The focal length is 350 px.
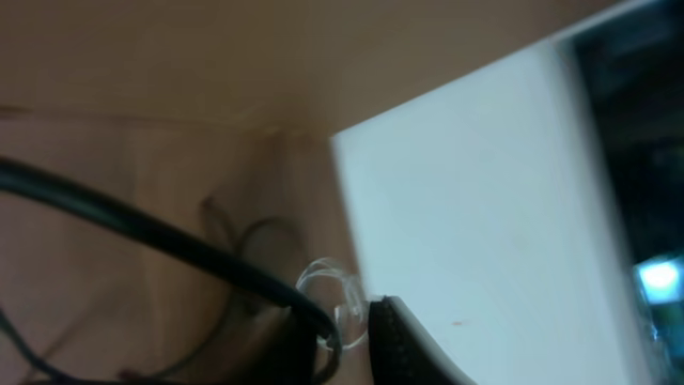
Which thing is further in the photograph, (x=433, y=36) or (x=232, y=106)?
(x=232, y=106)

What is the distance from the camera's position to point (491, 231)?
494mm

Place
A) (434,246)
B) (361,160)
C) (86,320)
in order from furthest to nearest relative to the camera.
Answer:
(361,160) → (434,246) → (86,320)

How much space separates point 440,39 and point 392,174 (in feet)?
0.789

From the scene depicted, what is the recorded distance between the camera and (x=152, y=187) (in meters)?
0.405

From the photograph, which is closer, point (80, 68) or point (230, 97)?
point (80, 68)

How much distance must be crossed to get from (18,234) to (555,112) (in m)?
0.598

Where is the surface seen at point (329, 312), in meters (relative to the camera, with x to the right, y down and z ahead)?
(-0.024, 0.196, 0.570)

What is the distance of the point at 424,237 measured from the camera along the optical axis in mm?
560

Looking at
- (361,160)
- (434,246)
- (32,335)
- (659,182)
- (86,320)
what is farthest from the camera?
(361,160)

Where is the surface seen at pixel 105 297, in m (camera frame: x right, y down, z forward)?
(-0.243, 0.106, 0.349)

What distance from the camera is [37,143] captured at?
13.22 inches

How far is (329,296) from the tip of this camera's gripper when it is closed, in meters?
0.502

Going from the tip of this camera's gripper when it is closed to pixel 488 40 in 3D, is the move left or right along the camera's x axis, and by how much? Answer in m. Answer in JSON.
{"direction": "right", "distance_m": 0.179}

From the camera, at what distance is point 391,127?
0.588 m

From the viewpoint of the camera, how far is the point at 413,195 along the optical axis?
570mm

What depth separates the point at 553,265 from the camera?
17.65 inches

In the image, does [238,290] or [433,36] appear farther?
[238,290]

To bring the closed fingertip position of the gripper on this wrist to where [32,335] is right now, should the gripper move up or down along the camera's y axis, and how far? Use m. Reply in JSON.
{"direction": "down", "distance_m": 0.092}

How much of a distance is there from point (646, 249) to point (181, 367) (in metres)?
0.542

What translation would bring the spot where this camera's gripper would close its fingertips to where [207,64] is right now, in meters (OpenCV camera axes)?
(-0.140, -0.166, 0.262)

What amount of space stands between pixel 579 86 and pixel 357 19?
11.49 inches

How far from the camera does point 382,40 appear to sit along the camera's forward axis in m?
0.389

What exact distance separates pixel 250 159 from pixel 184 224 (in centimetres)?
13.9

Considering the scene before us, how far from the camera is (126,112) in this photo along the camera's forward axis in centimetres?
39.7

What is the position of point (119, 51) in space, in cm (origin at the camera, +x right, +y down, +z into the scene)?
(-20.3, -12.7, 31.0)

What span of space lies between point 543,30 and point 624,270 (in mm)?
306
